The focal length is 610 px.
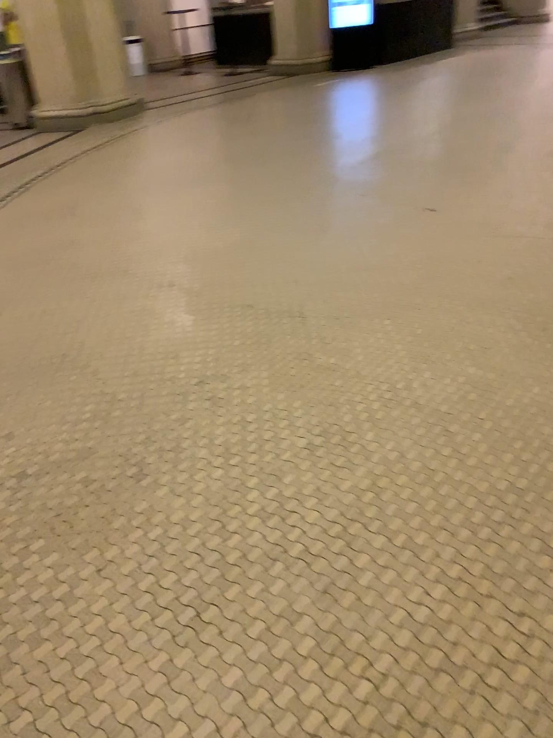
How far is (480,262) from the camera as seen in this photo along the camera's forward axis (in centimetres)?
312

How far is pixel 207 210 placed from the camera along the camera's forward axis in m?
4.25

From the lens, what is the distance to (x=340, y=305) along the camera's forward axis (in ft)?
9.34

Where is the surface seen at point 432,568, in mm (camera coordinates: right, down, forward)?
(393, 519, 1530)

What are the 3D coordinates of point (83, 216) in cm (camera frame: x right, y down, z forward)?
(-139, -105, 443)

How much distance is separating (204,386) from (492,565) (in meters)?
1.22

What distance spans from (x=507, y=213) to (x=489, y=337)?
1.57 m

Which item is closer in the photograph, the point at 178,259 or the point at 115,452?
the point at 115,452

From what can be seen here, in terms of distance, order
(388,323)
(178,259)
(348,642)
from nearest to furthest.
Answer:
(348,642) < (388,323) < (178,259)

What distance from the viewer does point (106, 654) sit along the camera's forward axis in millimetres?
1398

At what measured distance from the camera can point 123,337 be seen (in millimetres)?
2746

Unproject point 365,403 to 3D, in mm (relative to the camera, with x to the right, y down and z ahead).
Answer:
(320, 150, 2152)

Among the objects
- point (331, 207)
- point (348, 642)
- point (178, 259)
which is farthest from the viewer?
point (331, 207)

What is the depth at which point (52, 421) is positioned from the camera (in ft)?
7.32

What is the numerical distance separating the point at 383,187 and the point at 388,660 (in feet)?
12.0

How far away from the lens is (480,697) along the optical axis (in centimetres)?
125

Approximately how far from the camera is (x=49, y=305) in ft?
10.3

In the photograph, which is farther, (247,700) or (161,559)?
(161,559)

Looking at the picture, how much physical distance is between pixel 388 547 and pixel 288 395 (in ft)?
2.57

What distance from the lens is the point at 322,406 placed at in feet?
7.09

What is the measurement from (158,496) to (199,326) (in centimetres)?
111

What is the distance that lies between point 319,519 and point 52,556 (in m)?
0.74

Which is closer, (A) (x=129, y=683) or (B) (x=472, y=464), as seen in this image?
(A) (x=129, y=683)
